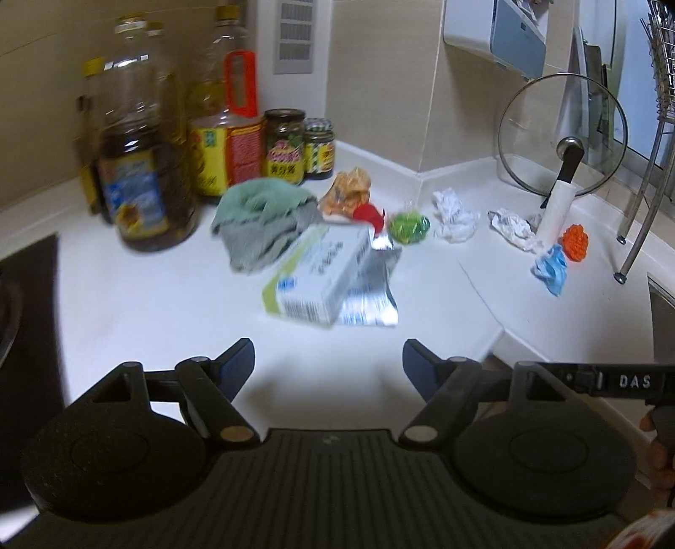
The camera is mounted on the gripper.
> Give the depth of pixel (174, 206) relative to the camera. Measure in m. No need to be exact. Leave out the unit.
0.34
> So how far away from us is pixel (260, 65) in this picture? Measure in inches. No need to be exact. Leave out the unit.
16
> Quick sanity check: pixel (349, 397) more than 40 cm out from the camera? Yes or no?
no
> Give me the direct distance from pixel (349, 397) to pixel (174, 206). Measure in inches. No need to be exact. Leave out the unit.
11
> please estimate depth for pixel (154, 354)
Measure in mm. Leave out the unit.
236
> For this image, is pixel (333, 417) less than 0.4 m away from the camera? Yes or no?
yes
